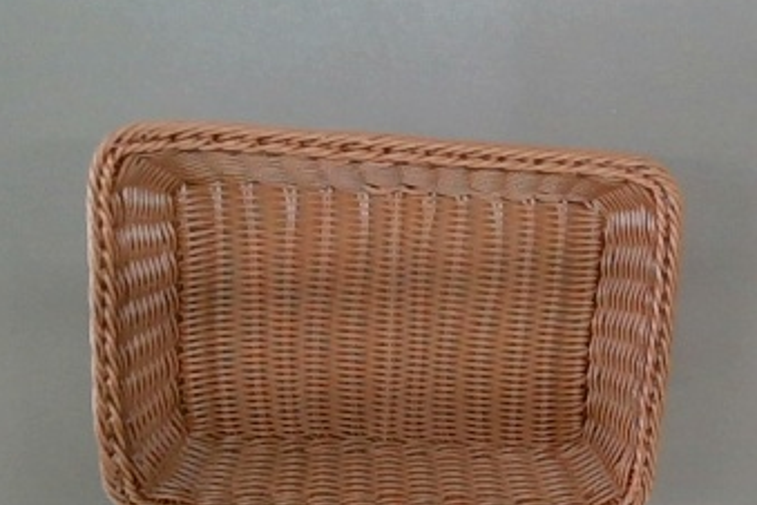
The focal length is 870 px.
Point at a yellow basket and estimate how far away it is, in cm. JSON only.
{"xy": [356, 329], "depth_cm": 57.1}
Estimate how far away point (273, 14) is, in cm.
52.7
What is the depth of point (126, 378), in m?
0.52
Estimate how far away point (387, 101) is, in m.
0.55
